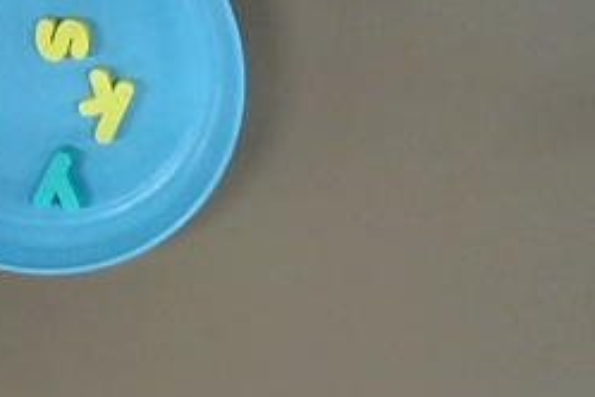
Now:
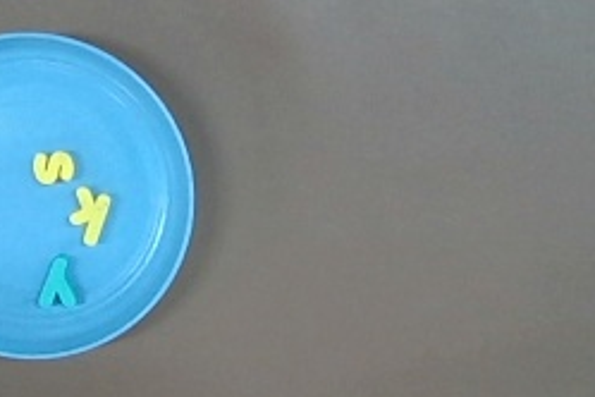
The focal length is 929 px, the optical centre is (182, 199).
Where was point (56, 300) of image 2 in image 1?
[54, 201]
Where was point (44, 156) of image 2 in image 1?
[50, 23]
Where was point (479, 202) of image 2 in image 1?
out of view
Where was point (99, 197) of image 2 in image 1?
[119, 84]
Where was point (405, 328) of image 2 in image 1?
[481, 282]
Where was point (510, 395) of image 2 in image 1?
[590, 370]
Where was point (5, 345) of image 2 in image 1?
out of view
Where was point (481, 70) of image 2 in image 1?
out of view
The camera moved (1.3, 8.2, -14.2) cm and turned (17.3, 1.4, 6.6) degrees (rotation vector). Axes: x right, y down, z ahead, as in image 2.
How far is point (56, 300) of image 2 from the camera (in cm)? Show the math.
In image 1: (54, 201)
Lens distortion: small
Without the rotation = (54, 201) rotated by (-17.3, -1.4, -6.6) degrees = (42, 508)
Shift in y = 508 - 300 = 208 px
Pixels from centre = 508 - 199 = 309 px
Depth = (focal length * move down - pixels from centre * move ahead) / shift = (929 * 8.2 - 309 * (-14.2)) / 208 = (7617.8 - (-4387.8)) / 208 = 12005.6 / 208 = 57.7 cm
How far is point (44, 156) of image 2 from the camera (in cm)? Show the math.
In image 1: (50, 23)
Lens distortion: small
Without the rotation = (50, 23) rotated by (-17.3, -1.4, -6.6) degrees = (25, 323)
Shift in y = 323 - 156 = 167 px
Pixels from centre = 323 - 199 = 124 px
Depth = (focal length * move down - pixels from centre * move ahead) / shift = (929 * 8.2 - 124 * (-14.2)) / 167 = (7617.8 - (-1760.8)) / 167 = 9378.6 / 167 = 56.2 cm
